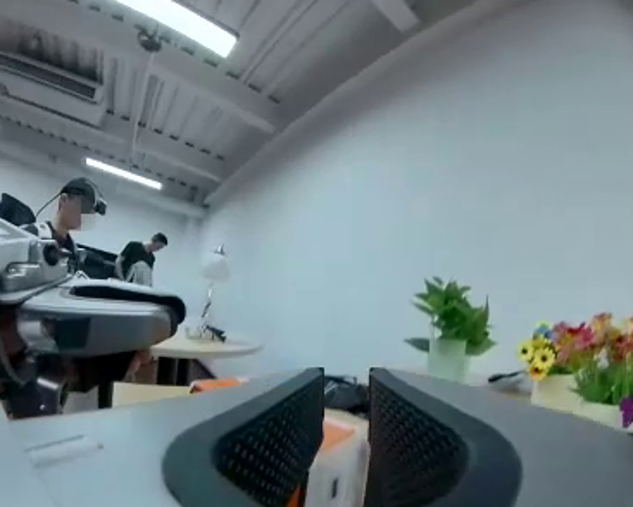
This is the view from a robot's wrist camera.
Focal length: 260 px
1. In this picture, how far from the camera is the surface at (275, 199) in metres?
2.30
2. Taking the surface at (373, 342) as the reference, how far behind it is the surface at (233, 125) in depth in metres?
1.48
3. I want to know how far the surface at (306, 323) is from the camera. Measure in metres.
1.70
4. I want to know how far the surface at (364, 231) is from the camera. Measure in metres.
1.42
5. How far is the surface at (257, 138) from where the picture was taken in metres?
2.82
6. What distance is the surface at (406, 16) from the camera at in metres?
1.14
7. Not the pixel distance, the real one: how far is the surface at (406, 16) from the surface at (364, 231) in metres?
1.32
